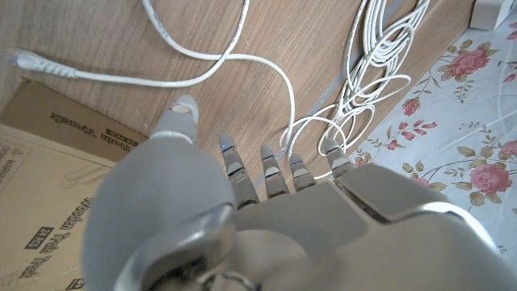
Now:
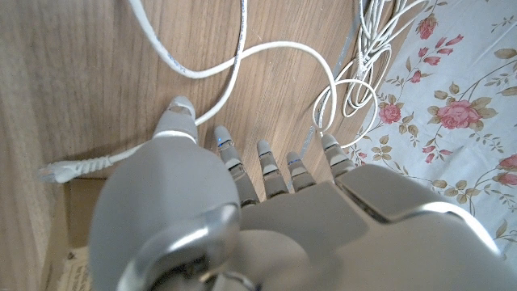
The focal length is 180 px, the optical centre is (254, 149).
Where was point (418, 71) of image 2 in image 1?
[394, 140]
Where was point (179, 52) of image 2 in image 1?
[169, 21]
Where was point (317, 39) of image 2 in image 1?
[303, 70]
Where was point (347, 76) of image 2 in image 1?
[328, 116]
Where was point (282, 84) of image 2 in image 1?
[261, 93]
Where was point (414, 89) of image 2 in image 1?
[388, 155]
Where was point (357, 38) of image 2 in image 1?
[342, 87]
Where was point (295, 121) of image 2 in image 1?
[267, 134]
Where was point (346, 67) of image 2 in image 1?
[328, 107]
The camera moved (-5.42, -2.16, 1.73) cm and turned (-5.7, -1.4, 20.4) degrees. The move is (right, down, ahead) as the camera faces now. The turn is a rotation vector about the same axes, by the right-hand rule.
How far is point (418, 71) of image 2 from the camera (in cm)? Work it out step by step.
Match in image 1: (394, 140)
Lens distortion: small, but non-square pixels can throw off triangulation
Estimated depth: about 42.8 cm
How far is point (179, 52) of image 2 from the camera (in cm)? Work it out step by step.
Match in image 1: (169, 21)
Lens distortion: small, but non-square pixels can throw off triangulation
Estimated depth: about 15.1 cm
